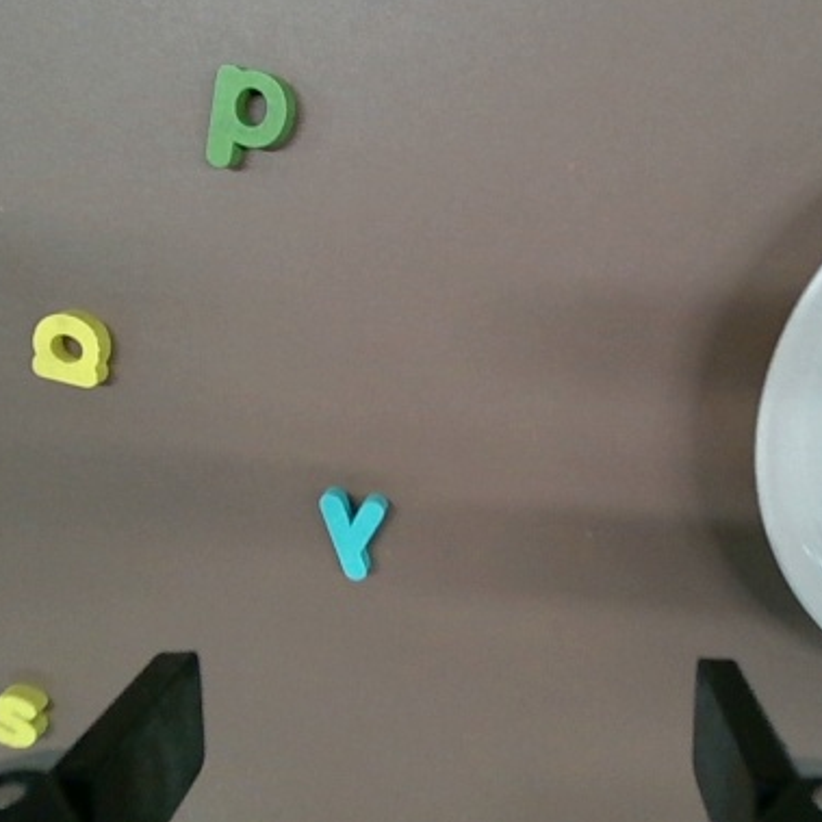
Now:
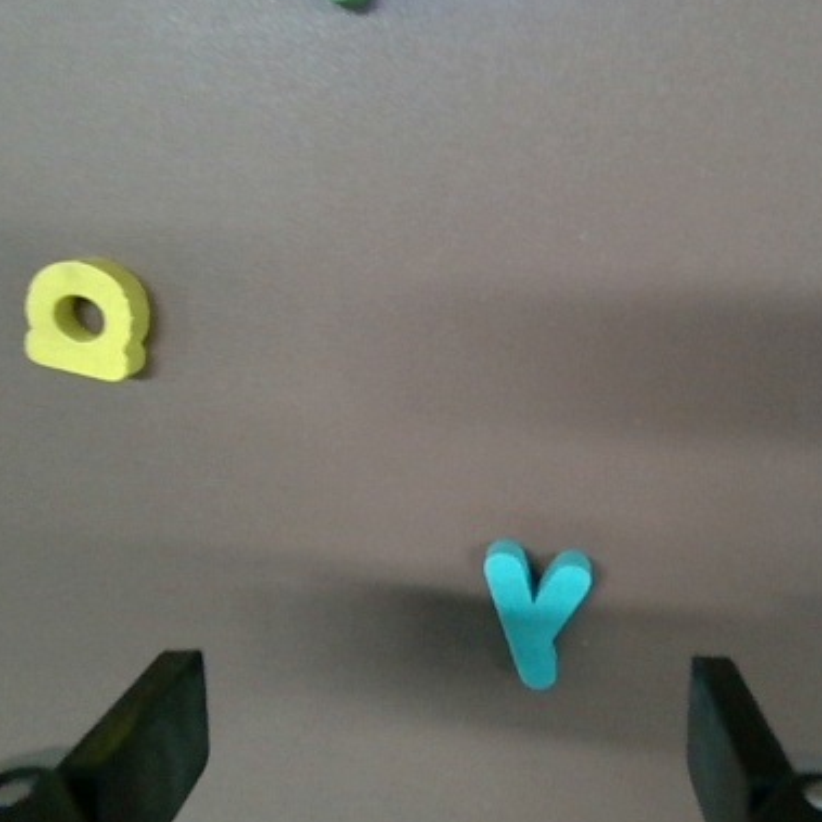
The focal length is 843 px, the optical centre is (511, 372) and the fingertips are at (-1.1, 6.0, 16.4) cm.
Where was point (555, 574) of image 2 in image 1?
[366, 507]
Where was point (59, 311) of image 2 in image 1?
[54, 344]
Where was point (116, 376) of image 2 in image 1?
[89, 384]
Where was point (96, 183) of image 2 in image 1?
[75, 264]
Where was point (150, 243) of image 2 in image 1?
[108, 301]
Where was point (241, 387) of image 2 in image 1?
[169, 392]
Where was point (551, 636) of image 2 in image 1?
[363, 545]
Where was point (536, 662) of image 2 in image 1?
[354, 563]
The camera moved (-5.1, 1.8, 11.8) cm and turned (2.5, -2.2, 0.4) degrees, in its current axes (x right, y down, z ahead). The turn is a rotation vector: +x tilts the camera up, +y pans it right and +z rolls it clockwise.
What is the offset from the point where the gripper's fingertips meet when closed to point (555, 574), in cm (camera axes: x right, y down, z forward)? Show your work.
In image 1: (366, 507)
Lens distortion: small
With the camera's turn undone = (366, 507) rotated by (-2.5, 2.2, -0.4) degrees = (399, 545)
Disparity in x = 399 - 555 = -156 px
Pixels from centre = 399 - 511 = -112 px
Depth = (focal length × move right - pixels from centre × move ahead) / disparity = (843 × (-5.1) - (-112) × 11.8) / (-156) = (-4299.3 - (-1321.6)) / (-156) = -2977.7 / (-156) = 19.1 cm
Right of the camera = (x - centre x) × depth / focal length = (555 - 511) × 19.1 / 843 = 1.0 cm
Down from the camera = (y - centre y) × depth / focal length = (574 - 372) × 19.1 / 843 = 4.6 cm
From the fingertips = (right, down, depth) - fingertips = (1.0, 4.6, 19.1) - (-1.1, 6.0, 16.4) = (2.1, -1.4, 2.7) cm
Between the fingers? no
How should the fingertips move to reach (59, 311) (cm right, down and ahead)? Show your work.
In image 1: (54, 344)
Lens distortion: small
With the camera's turn undone = (54, 344) rotated by (-2.5, 2.2, -0.4) degrees = (95, 384)
Disparity in y = 384 - 311 = 73 px
Pixels from centre = 384 - 372 = 12 px
Depth = (focal length × move down - pixels from centre × move ahead) / disparity = (843 × 1.8 - 12 × 11.8) / 73 = (1517.4 - 141.6) / 73 = 1375.8 / 73 = 18.8 cm
Right of the camera = (x - centre x) × depth / focal length = (59 - 511) × 18.8 / 843 = -10.1 cm
Down from the camera = (y - centre y) × depth / focal length = (311 - 372) × 18.8 / 843 = -1.4 cm
From the fingertips = (right, down, depth) - fingertips = (-10.1, -1.4, 18.8) - (-1.1, 6.0, 16.4) = (-9.0, -7.4, 2.4) cm
Between the fingers? no
